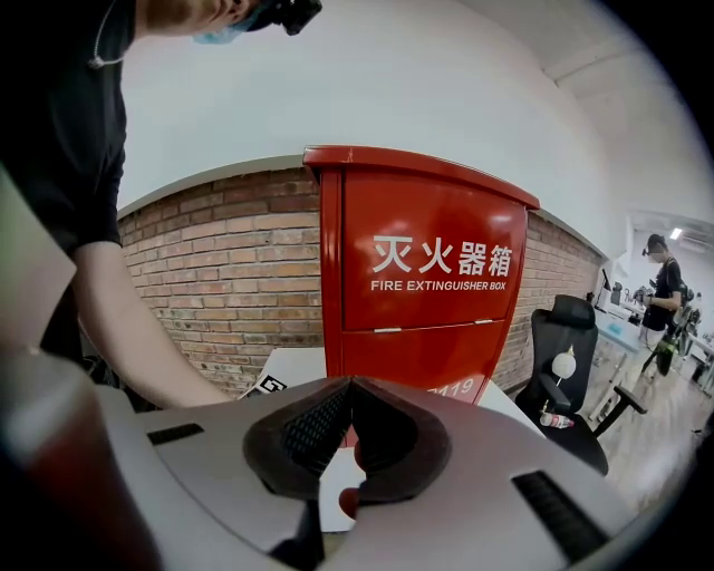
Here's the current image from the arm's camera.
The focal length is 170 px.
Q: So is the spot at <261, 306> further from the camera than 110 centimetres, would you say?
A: no
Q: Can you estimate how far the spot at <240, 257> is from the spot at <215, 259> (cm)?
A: 11.4 centimetres
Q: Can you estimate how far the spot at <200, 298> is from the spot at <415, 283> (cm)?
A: 83.0 centimetres
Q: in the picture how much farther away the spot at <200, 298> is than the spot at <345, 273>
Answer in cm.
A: 38.8 centimetres
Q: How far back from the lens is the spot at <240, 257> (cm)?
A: 56.2 centimetres
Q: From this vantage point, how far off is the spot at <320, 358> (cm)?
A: 62.4 centimetres
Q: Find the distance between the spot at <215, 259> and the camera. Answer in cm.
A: 55.0 centimetres
